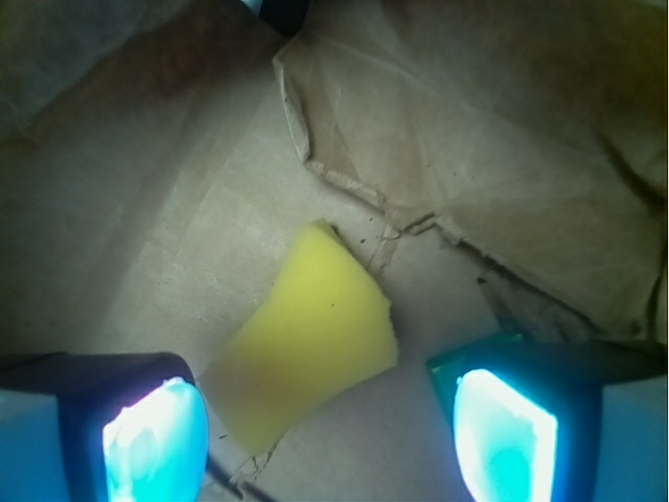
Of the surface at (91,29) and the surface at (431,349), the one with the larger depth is the surface at (431,349).
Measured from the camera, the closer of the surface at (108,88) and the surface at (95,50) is the surface at (95,50).
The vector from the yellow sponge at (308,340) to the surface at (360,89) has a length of 3 in.
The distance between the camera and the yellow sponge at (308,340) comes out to 4 in.
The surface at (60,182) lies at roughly 4 in from the camera.
